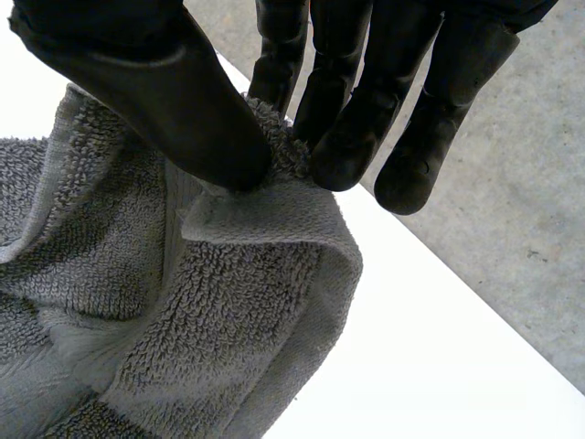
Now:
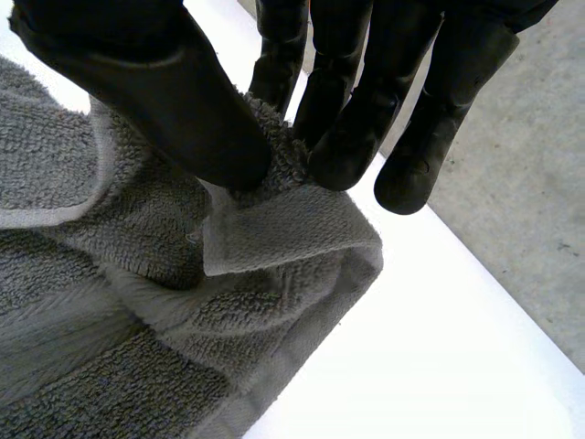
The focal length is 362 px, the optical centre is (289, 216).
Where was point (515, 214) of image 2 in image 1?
[484, 225]
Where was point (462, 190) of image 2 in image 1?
[432, 205]
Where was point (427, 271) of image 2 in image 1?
[401, 291]
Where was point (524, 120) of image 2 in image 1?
[483, 134]
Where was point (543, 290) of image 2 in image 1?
[519, 297]
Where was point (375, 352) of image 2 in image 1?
[349, 385]
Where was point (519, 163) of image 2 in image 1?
[483, 175]
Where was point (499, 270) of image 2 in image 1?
[475, 281]
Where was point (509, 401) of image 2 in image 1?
[492, 417]
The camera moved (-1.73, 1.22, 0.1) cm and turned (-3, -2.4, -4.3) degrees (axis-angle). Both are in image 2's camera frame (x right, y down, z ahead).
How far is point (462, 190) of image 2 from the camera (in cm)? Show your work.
Same point in image 1: (432, 205)
Lens distortion: small
Corrected for the turn = (432, 205) rotated by (3, 2.4, 4.3) degrees = (451, 197)
Shift in x = 451 - 462 = -11 px
Pixels from centre = 451 - 289 = 162 px
Depth = (focal length × move right - pixels from centre × move ahead) / shift = (362 × (-1.73) - 162 × 0.1) / (-11) = (-626.26 - 16.2) / (-11) = -642.46 / (-11) = 58.4 cm
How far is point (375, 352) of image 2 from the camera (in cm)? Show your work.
Same point in image 1: (349, 385)
Lens distortion: small
Corrected for the turn = (349, 385) rotated by (3, 2.4, 4.3) degrees = (351, 368)
Shift in x = 351 - 375 = -24 px
Pixels from centre = 351 - 289 = 62 px
Depth = (focal length × move right - pixels from centre × move ahead) / shift = (362 × (-1.73) - 62 × 0.1) / (-24) = (-626.26 - 6.2) / (-24) = -632.46 / (-24) = 26.4 cm
